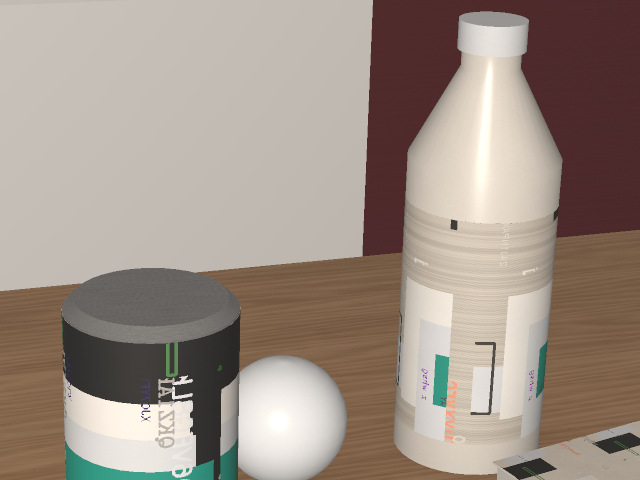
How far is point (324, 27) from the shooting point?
63.18 inches

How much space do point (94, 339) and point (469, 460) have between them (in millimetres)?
224

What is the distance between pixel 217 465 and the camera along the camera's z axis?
62.7 cm

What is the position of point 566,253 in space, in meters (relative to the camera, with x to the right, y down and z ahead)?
(0.152, 0.008, 1.036)

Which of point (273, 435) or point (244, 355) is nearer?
point (273, 435)

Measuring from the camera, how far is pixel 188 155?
160.2 cm

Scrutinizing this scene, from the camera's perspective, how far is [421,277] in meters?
0.741

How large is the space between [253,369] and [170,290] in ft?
0.363

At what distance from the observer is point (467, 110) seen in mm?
718

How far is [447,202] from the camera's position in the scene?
721 mm

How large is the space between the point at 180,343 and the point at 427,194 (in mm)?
170

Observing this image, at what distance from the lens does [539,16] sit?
3.309 m

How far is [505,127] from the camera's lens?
71.6 centimetres

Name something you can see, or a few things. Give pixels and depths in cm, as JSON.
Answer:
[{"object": "ball", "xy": [288, 419], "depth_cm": 71.4}]

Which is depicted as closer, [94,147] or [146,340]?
[146,340]

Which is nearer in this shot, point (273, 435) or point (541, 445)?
point (273, 435)

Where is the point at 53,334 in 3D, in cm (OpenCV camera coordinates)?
(-14.1, 5.0, 89.4)

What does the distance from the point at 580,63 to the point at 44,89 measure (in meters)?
2.009
